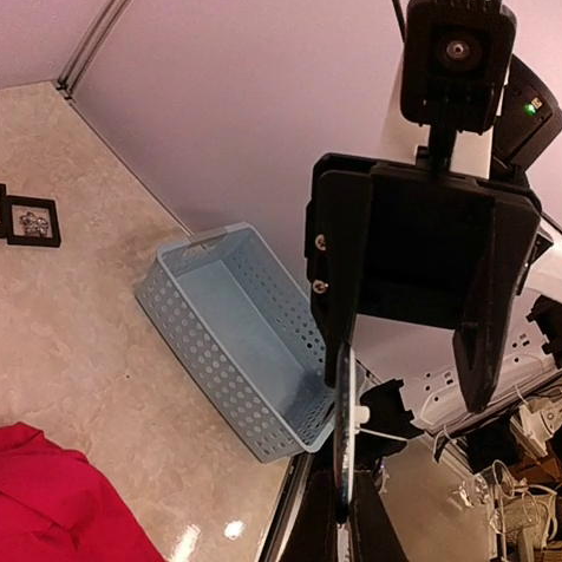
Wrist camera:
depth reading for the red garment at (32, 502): 19.8 cm
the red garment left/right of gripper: left
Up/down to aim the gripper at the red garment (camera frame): down
